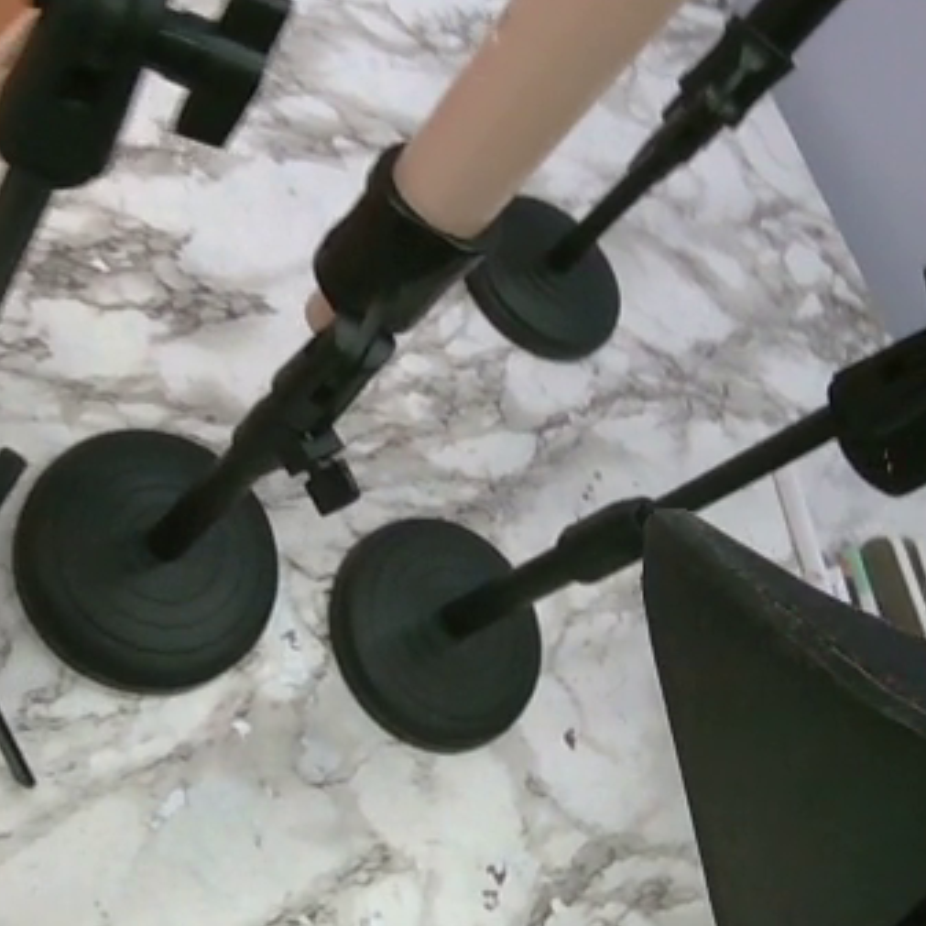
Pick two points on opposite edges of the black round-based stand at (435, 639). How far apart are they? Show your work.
Actual span: about 10.5 cm
Edges: (381, 531), (486, 740)
Span in the image = sqrt((486 - 381)^2 + (740 - 531)^2) = 234 px
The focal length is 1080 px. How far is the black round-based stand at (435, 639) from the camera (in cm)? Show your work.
Depth = focal length * actual span / span in the image = 1080 * 10.5 / 234 = 48.5 cm
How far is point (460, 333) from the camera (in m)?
0.61
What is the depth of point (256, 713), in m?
0.45
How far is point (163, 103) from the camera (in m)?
0.58
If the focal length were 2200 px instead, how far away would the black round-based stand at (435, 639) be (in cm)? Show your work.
Depth = focal length * actual span / span in the image = 2200 * 10.5 / 234 = 98.7 cm
